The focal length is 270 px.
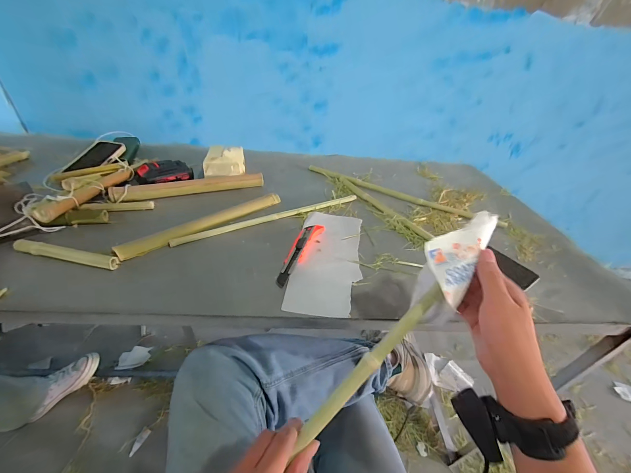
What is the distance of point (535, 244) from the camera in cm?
59.3

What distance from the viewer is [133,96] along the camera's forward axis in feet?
3.787

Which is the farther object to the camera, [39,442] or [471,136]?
[471,136]

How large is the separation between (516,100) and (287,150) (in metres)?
1.050

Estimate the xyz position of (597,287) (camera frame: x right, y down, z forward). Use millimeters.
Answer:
(515, 94, 501)

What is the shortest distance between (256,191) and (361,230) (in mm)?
289

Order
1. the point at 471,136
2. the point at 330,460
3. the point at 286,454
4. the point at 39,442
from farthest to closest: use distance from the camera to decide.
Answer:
the point at 471,136 > the point at 39,442 > the point at 330,460 > the point at 286,454

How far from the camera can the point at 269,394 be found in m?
0.464

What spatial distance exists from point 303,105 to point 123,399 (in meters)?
1.317

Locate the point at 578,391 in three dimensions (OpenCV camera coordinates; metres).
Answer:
(1.154, 0.682, 1.204)

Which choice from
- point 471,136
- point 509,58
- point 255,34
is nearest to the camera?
point 255,34

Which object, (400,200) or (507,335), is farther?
(400,200)

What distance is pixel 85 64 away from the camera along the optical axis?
1073 millimetres

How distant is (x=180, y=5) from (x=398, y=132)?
984mm

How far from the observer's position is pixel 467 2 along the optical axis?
1.029 metres

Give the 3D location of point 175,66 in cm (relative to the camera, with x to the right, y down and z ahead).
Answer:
(-55.6, -67.5, 108.7)

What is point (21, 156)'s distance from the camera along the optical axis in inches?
26.51

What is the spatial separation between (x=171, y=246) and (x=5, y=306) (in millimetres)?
213

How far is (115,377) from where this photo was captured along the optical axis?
0.989m

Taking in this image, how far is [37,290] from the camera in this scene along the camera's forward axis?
385mm

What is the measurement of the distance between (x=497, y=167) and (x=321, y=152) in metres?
0.899

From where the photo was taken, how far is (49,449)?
80.5 cm

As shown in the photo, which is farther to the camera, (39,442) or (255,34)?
(255,34)
